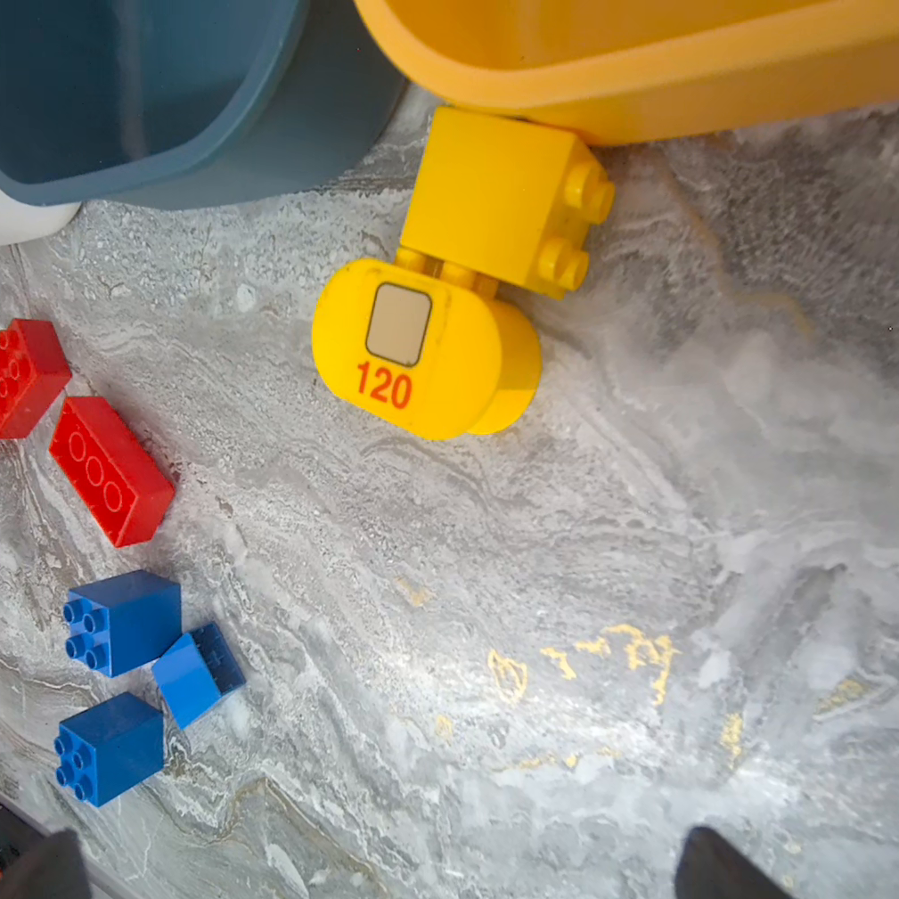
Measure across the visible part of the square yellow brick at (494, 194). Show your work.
Actual size ~ 4.9 cm
Edges: (419, 174), (598, 224)
Apparent size = sqrt((598 - 419)**2 + (224 - 174)**2) = 186 px
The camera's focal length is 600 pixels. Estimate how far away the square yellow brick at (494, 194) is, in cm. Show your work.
Depth = focal length * actual size / apparent size = 600 * 4.9 / 186 = 15.8 cm
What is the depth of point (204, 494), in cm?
27.1
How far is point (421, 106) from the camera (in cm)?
18.7
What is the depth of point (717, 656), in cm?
16.4
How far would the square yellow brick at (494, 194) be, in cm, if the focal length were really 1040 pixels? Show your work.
Depth = focal length * actual size / apparent size = 1040 * 4.9 / 186 = 27.4 cm
